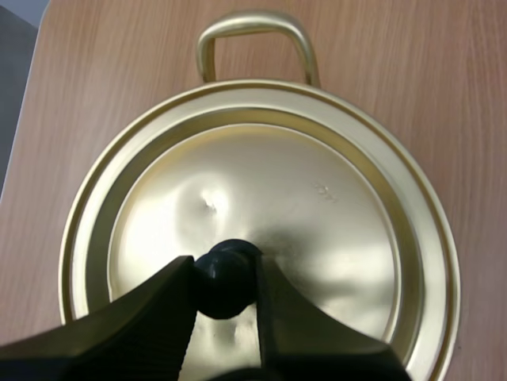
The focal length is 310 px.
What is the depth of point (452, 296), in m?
0.115
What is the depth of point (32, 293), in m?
0.235
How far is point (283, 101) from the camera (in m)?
0.136
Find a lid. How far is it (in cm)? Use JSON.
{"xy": [273, 164], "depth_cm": 14.2}
